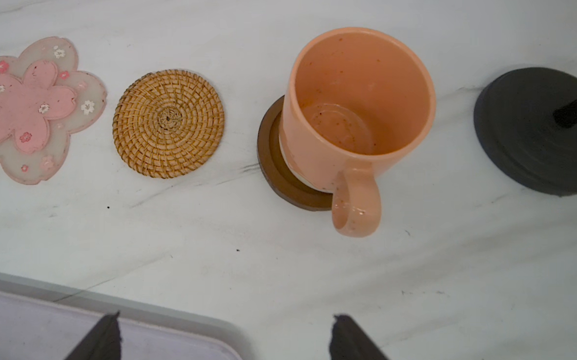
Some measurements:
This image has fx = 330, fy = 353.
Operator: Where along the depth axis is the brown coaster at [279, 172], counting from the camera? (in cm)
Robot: ~28.8 cm
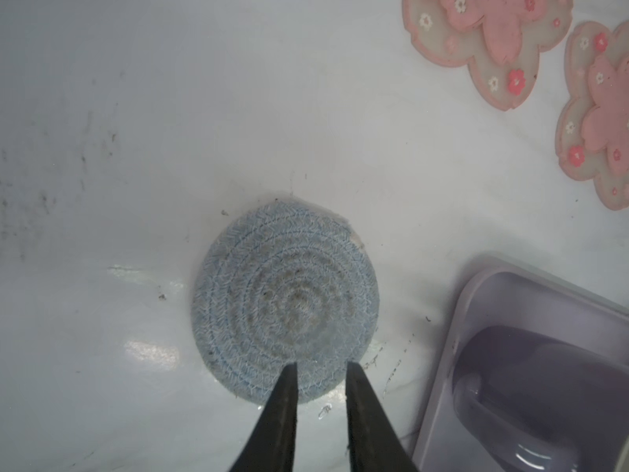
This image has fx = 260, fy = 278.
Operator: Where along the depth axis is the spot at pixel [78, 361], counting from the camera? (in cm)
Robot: ~12.8 cm
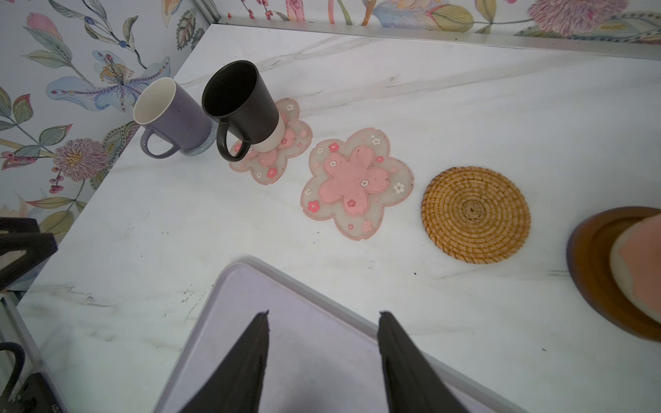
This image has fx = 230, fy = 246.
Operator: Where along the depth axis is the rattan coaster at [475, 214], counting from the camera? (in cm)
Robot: ~26.0 cm
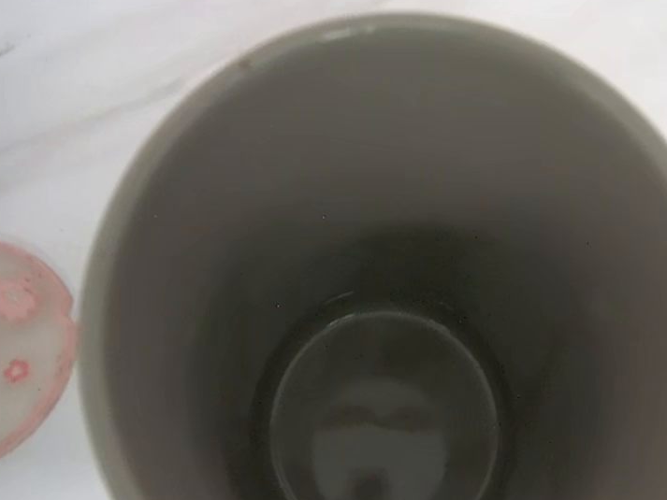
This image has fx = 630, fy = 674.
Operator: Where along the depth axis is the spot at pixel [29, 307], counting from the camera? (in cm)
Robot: ~19.8 cm
